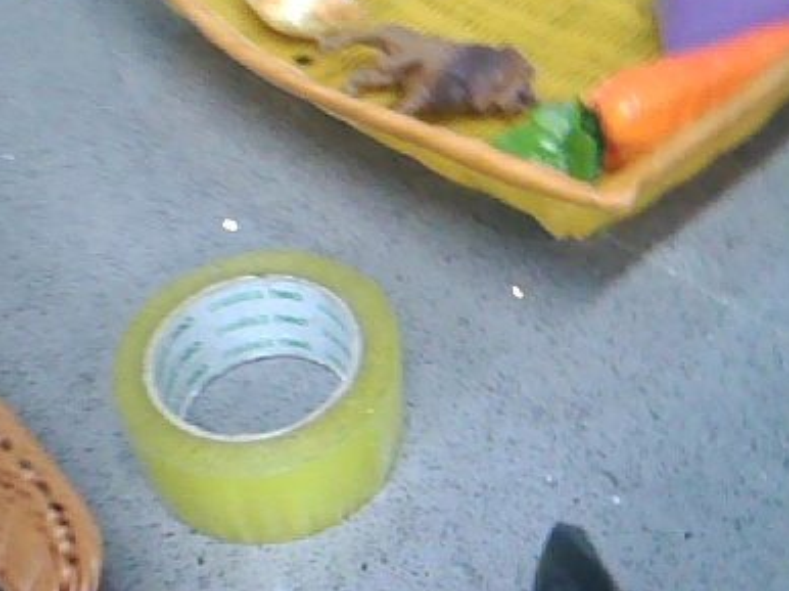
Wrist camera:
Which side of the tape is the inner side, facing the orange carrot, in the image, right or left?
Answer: Right.
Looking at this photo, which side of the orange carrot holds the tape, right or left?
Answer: Left.
